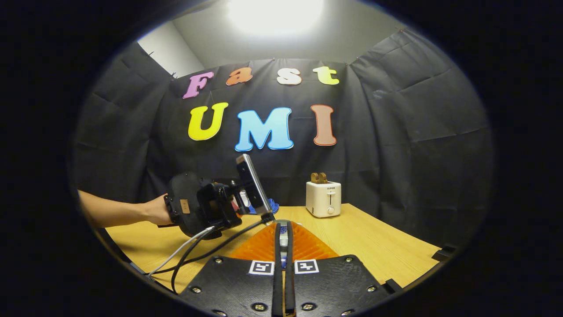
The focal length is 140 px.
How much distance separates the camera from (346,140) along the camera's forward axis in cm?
83.0

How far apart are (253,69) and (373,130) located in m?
1.104

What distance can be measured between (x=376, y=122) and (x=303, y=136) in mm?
507

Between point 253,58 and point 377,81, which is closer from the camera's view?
point 377,81

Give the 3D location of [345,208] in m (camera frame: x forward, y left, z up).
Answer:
(0.642, -0.331, -0.274)

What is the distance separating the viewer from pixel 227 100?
0.873m

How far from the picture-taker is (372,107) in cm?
75.5

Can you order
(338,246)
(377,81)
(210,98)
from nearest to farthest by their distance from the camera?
(338,246), (377,81), (210,98)

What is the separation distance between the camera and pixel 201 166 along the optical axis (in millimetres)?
800

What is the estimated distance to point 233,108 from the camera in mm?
858

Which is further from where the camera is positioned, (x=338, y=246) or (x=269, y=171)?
(x=269, y=171)

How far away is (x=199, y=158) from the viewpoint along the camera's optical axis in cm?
80.3

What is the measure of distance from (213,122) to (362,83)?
46.53 inches

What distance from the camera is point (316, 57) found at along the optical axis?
1.031 metres

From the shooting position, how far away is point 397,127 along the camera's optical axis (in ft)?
1.872

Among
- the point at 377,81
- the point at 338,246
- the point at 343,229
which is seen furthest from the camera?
the point at 377,81

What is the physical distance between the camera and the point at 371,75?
0.718 meters

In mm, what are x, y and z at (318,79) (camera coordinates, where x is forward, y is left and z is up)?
(916, -294, 744)

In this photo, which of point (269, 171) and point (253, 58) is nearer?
point (269, 171)

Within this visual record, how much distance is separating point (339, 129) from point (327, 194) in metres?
0.532

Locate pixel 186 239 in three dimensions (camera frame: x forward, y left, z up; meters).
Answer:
(0.286, 0.287, -0.266)

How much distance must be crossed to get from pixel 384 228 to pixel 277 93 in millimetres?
1055

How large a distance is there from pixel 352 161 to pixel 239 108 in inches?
32.58
